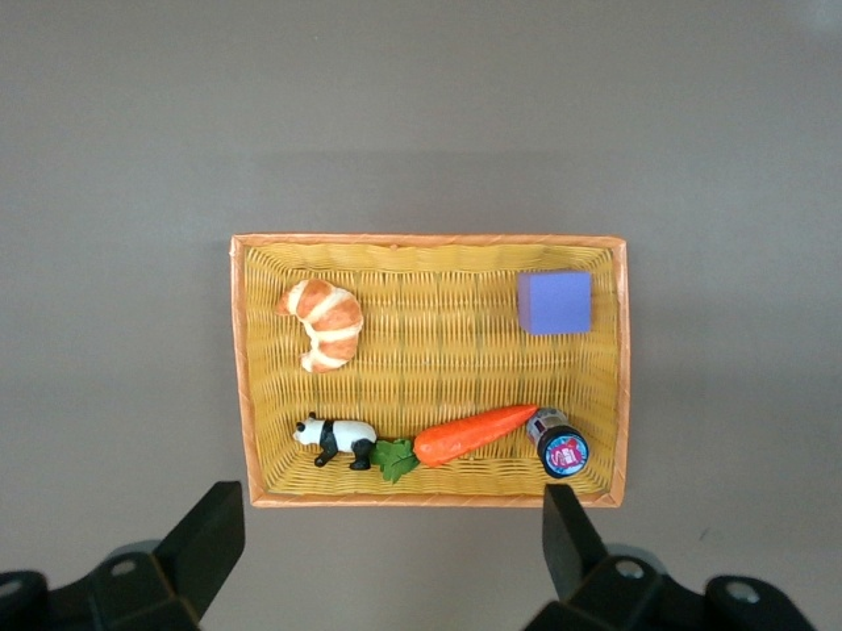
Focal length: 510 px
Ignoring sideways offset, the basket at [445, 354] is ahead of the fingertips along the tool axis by 410 mm.
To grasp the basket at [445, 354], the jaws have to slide right.
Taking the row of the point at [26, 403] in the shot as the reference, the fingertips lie below it.
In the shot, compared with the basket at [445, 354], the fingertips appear lower.
